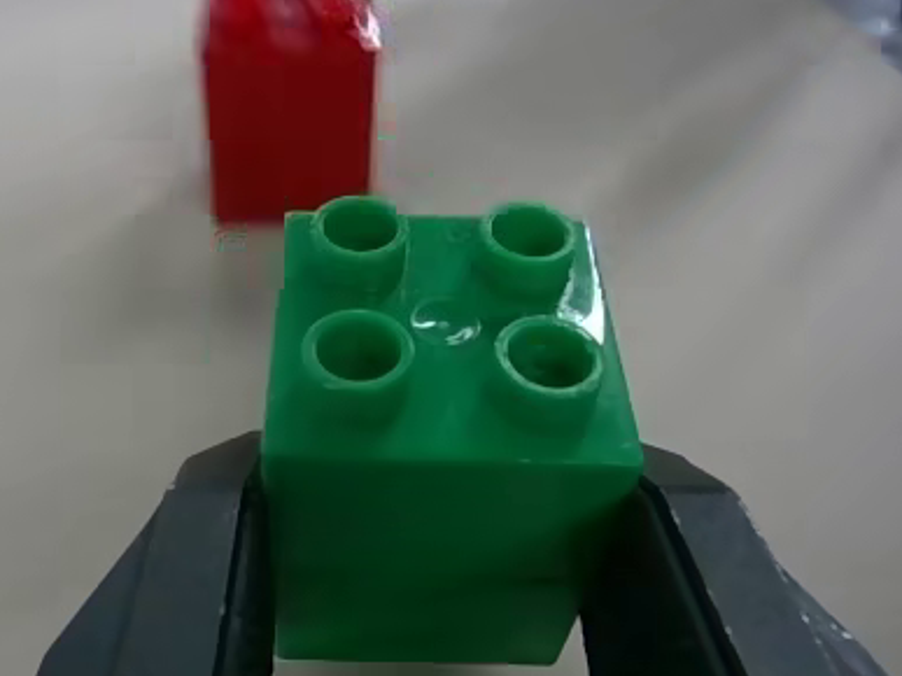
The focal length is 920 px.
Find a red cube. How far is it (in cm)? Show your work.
Pixel: (290, 40)
Edges: (203, 89), (374, 89)
Apparent span = 374 - 203 = 171 px
Physical span: about 3.0 cm
Distance from the camera = focal length * physical span / apparent span = 920 * 3.0 / 171 = 16.1 cm
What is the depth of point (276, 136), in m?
0.170
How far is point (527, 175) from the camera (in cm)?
19.3
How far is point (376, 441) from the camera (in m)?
0.080
